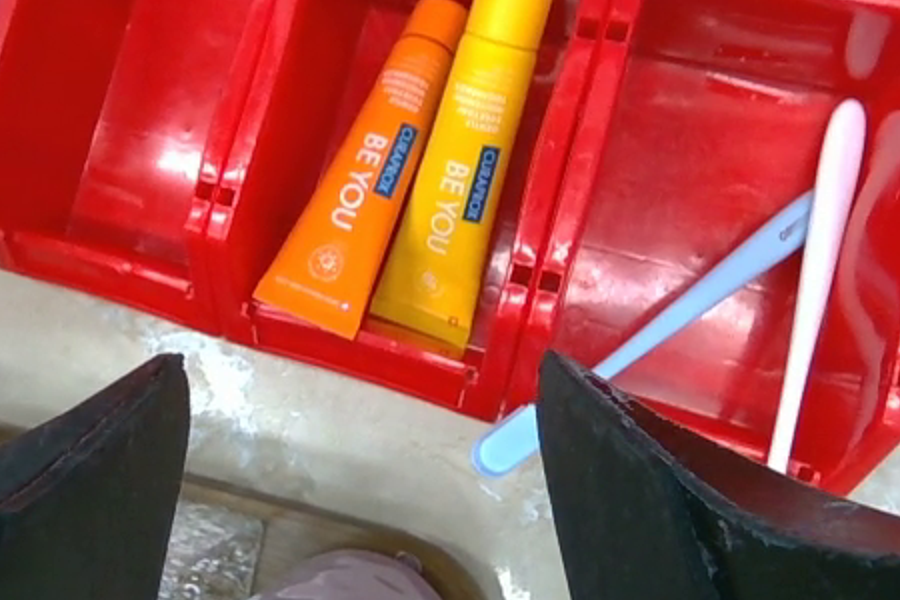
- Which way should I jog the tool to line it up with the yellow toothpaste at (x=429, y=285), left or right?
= right
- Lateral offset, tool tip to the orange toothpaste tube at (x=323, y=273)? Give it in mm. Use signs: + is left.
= 17
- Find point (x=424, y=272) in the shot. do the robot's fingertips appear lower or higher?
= Lower
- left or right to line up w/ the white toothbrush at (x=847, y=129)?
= right
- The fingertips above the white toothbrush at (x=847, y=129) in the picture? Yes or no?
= No
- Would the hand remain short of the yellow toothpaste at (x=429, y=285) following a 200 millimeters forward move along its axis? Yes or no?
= No
